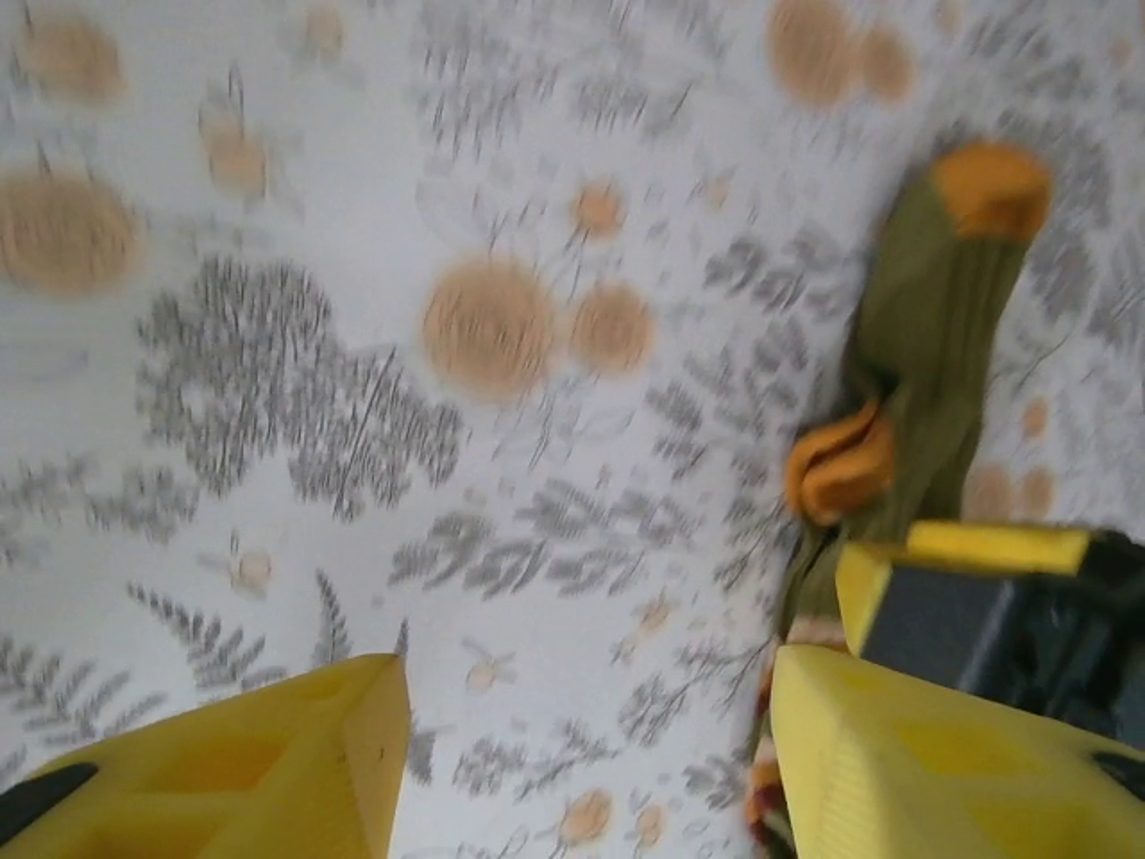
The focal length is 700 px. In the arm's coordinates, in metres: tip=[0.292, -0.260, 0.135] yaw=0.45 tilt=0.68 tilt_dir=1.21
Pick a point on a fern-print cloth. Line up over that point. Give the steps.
Fern-print cloth: pixel (253, 493)
Where the gripper would land: (378, 555)
Offset right in the picture ≈ -0.032 m
Offset up in the picture ≈ 0.020 m
Picture right, in the arm's axes = (cos(yaw), sin(yaw)) = (cos(0.45), sin(0.45)) = (0.900, 0.435)
Picture up, in the arm's axes = (-sin(yaw), cos(yaw)) = (-0.435, 0.900)
Move = offset right * picture right + offset up * picture up = -0.032 * (0.900, 0.435) + 0.020 * (-0.435, 0.900) = (-0.038, 0.004) m
Goal = tip + move = (0.292, -0.260) + (-0.038, 0.004) = (0.254, -0.256) m
Length of the move = sqrt((-0.038)^2 + 0.004^2) = 0.038 m
Lined up already (within 0.02 m)? 0.038 >= 0.02, so no
